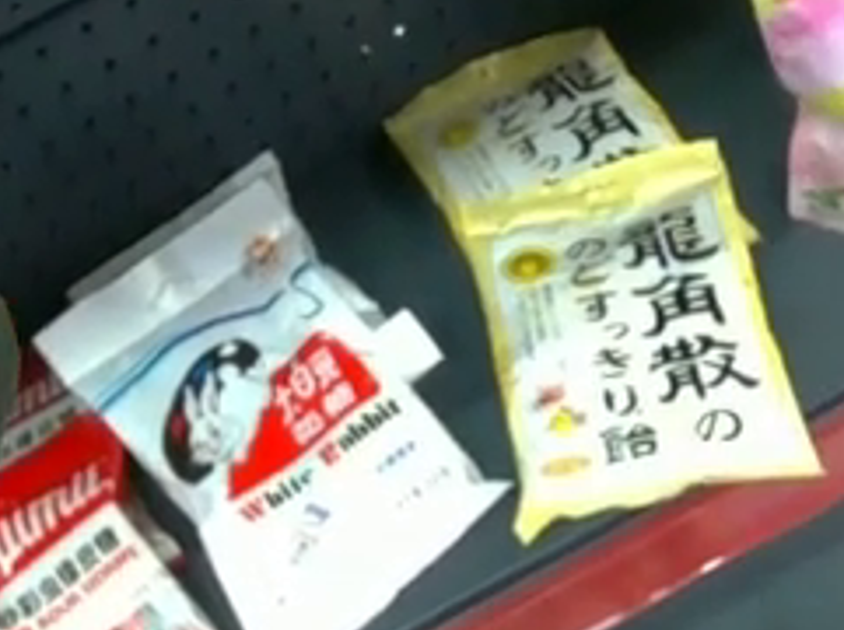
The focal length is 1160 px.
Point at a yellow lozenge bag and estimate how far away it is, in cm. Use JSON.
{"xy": [635, 351], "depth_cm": 53.1}
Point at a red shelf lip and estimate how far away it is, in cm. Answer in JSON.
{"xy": [688, 537], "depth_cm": 52.6}
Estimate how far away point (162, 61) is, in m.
0.59
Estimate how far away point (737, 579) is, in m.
0.90
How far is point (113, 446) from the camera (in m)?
0.56
